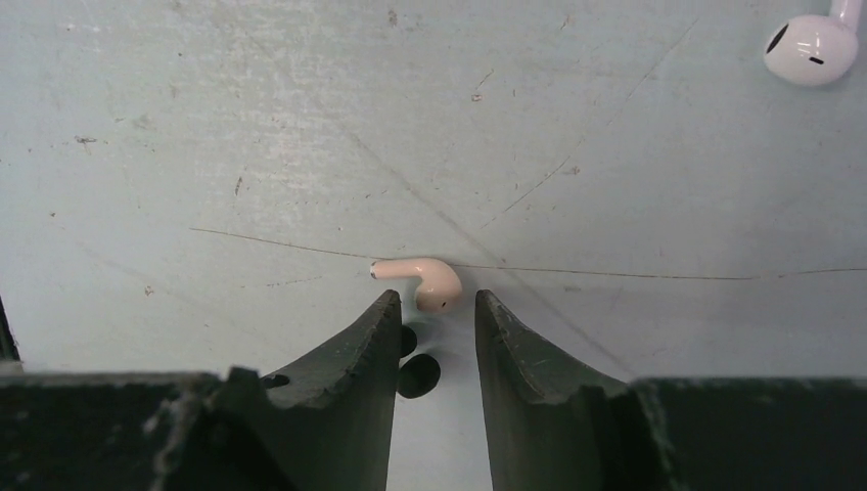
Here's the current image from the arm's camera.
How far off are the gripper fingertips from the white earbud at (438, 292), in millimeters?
The gap from the gripper tips to the white earbud at (438, 292) is around 4 millimeters.
